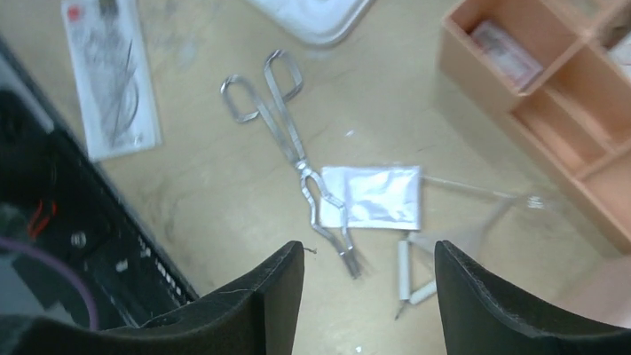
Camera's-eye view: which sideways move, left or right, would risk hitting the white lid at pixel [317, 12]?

left

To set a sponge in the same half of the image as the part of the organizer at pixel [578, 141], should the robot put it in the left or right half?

right

